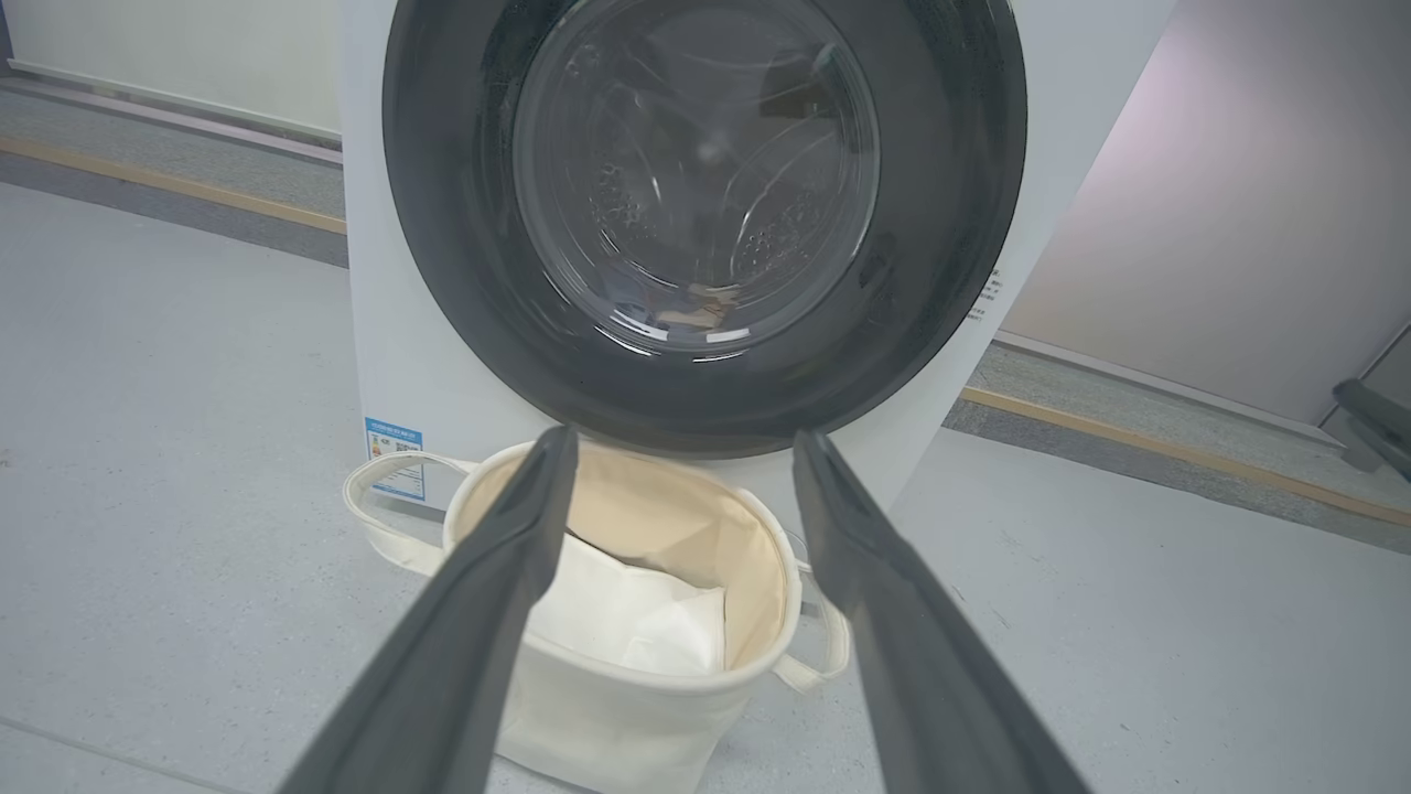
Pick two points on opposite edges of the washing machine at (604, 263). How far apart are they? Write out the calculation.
Actual size ≈ 61.2 cm
Edge pixels: (351, 263), (1033, 263)
Size in the image = 1033 - 351 = 682 px
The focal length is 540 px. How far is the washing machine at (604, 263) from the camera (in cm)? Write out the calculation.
Depth = focal length · actual size / size in the image = 540 · 61.2 / 682 = 48.5 cm
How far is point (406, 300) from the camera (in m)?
0.522
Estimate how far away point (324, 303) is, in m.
1.070
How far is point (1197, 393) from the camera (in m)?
1.514
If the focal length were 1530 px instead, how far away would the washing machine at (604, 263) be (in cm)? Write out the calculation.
Depth = focal length · actual size / size in the image = 1530 · 61.2 / 682 = 137.3 cm
